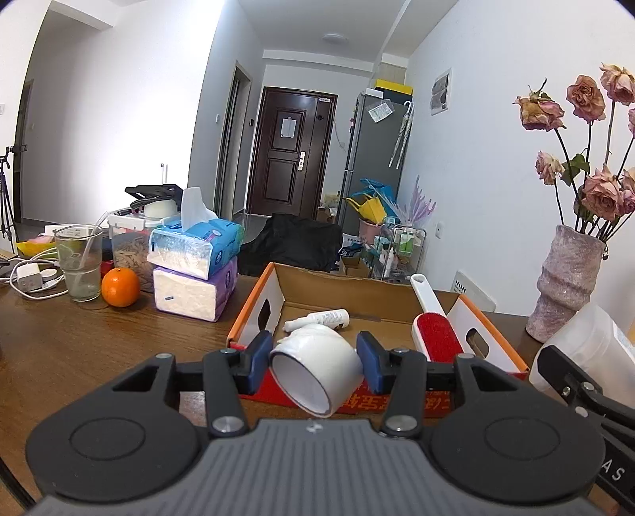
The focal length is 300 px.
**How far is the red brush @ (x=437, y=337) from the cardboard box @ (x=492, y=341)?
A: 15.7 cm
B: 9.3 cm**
B

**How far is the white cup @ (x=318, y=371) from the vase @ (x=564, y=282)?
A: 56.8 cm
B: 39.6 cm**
A

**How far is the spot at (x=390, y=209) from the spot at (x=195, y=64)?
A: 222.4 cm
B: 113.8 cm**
A

